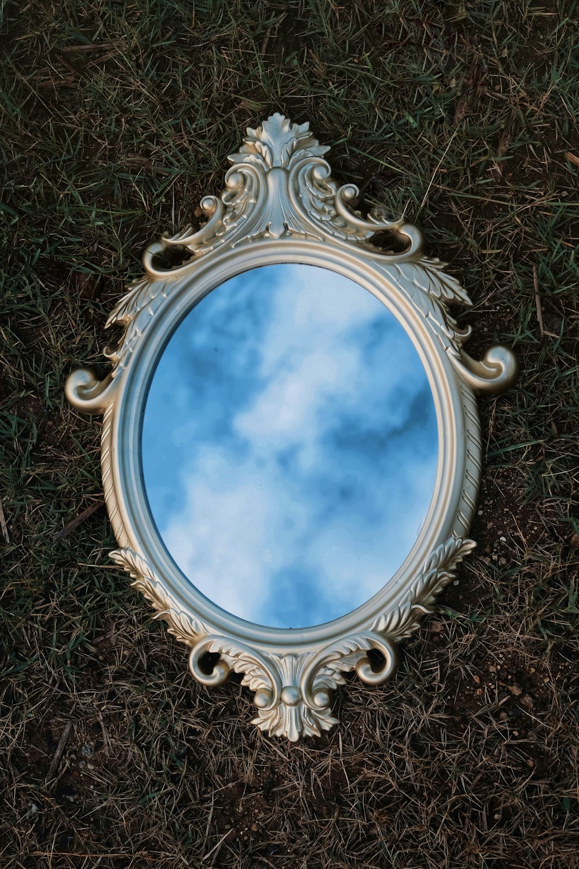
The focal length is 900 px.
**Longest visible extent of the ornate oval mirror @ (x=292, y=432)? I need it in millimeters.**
499 mm

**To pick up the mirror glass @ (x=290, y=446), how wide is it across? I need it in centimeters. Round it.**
24 cm

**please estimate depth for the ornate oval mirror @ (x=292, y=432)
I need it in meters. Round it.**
0.72 m

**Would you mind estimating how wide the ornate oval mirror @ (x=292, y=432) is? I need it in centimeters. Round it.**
30 cm

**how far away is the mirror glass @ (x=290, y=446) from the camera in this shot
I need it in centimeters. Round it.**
72 cm

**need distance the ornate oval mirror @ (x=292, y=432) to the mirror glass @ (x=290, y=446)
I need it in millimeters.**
12 mm

